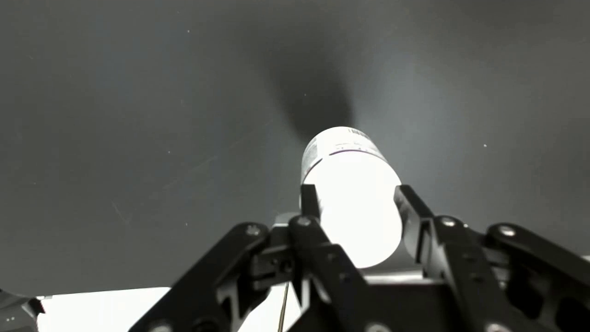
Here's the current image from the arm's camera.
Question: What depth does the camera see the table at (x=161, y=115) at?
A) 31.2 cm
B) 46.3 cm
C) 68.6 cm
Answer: A) 31.2 cm

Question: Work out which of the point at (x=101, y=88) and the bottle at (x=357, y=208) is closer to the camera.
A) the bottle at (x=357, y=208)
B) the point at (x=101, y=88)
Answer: A) the bottle at (x=357, y=208)

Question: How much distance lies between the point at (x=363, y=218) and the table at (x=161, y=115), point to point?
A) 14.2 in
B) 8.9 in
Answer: B) 8.9 in

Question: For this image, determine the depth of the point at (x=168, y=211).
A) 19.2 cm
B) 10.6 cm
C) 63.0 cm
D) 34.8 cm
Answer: D) 34.8 cm

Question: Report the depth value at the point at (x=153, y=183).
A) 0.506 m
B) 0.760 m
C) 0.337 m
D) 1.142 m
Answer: C) 0.337 m

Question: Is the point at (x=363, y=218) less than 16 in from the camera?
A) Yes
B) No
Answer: A) Yes

